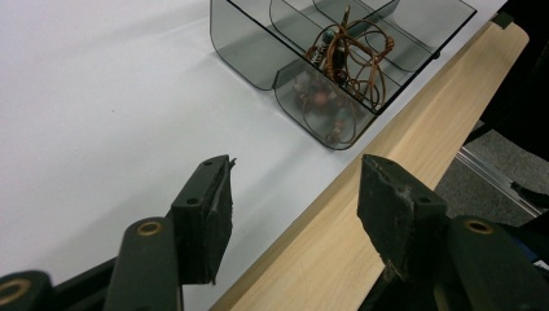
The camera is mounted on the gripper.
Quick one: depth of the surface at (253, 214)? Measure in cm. About 14.5 centimeters.
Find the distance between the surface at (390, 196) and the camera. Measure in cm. About 7.9 centimeters.
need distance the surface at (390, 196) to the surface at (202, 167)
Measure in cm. About 5.8 centimeters.
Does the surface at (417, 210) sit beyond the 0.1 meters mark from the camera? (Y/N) N.
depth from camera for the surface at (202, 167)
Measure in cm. About 9.1 centimeters.
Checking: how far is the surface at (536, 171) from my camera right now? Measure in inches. About 39.9 inches.
